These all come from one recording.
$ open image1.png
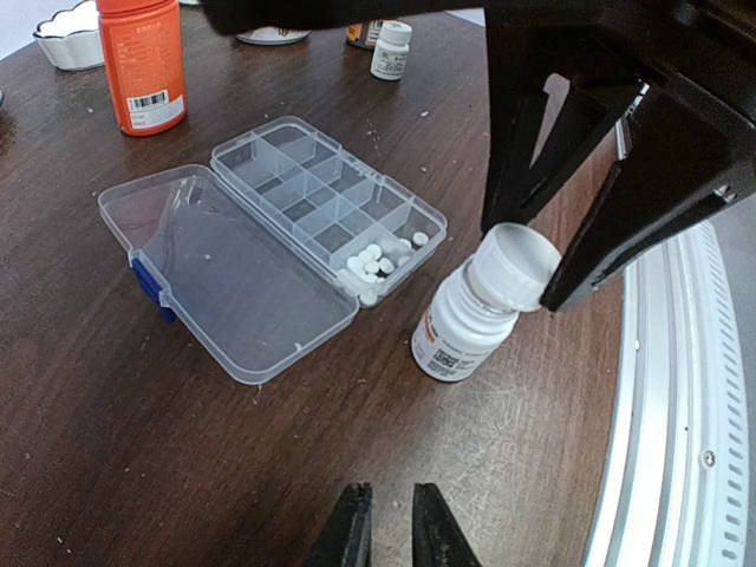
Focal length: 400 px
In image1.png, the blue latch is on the left.
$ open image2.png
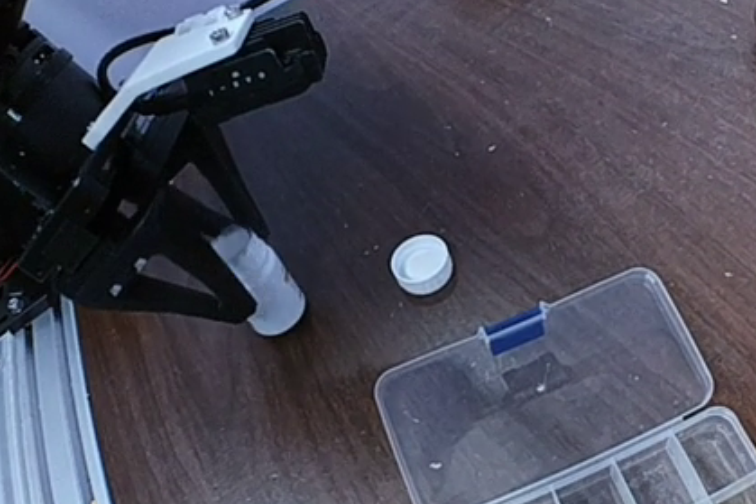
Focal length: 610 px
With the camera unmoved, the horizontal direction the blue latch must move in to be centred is left.
